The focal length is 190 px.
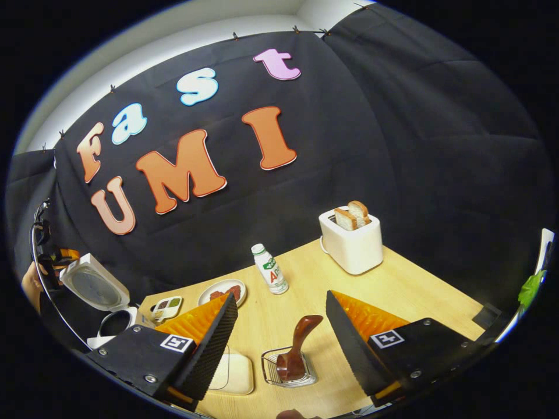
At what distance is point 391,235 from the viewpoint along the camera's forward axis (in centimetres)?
88.7

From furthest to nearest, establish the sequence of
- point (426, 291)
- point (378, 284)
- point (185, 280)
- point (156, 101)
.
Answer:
point (185, 280), point (156, 101), point (378, 284), point (426, 291)

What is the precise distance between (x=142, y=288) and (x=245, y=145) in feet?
3.73

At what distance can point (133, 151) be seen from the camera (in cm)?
62.4

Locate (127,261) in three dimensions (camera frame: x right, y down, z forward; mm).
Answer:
(-882, 332, 777)

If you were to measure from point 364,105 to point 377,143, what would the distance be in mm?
234

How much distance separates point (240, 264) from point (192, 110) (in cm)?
83.8

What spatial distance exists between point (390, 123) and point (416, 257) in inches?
32.93

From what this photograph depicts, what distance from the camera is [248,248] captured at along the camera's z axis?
32.92 inches

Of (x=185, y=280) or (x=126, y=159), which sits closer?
(x=126, y=159)

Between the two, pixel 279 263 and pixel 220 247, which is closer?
pixel 279 263

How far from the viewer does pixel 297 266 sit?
25.84 inches

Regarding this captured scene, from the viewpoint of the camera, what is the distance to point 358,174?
2.641ft

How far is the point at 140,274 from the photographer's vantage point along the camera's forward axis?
0.81m

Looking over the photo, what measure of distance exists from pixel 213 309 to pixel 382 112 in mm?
1046

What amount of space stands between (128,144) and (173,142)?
0.27 metres

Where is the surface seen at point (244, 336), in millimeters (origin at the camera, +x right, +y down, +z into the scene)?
(-97, 398, 396)

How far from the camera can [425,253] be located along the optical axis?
76.2cm

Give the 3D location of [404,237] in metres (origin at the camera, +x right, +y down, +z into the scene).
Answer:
(0.693, 0.168, 0.856)

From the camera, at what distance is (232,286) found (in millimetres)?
650

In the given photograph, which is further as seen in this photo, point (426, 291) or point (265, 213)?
point (265, 213)

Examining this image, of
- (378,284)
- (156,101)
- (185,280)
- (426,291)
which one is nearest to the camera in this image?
(426,291)

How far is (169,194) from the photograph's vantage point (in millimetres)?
716
